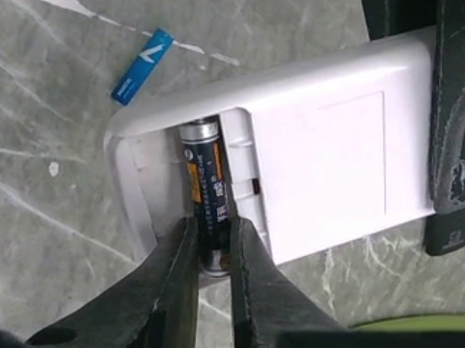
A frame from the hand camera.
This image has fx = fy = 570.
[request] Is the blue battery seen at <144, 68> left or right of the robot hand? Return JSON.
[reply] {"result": "left"}
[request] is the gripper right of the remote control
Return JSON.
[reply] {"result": false}
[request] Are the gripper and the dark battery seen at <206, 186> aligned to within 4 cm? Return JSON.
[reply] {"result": true}
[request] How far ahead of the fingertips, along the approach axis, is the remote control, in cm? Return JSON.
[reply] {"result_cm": 1.2}
